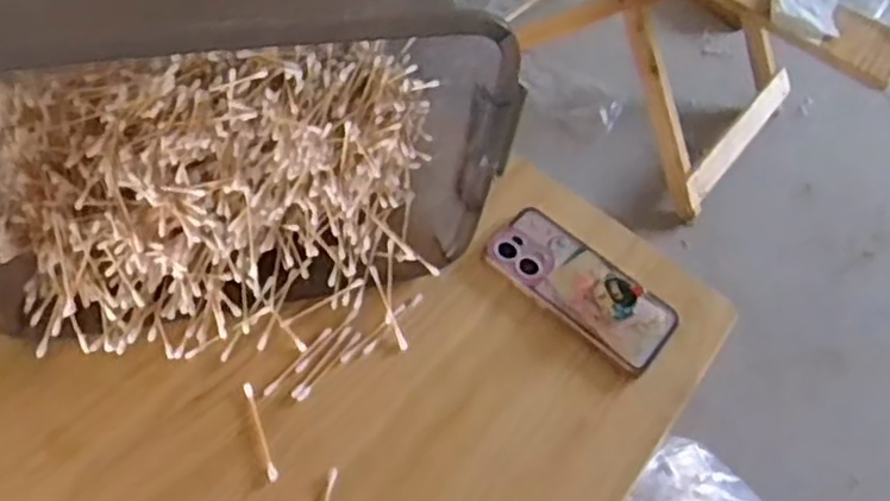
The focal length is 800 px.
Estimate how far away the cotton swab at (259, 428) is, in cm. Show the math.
Opposite edges: (243, 383), (272, 483)
Real size ≈ 7.3 cm
Apparent size = sqrt((272 - 243)^2 + (483 - 383)^2) = 104 px
Distance = focal length * real size / apparent size = 800 * 7.3 / 104 = 56.2 cm
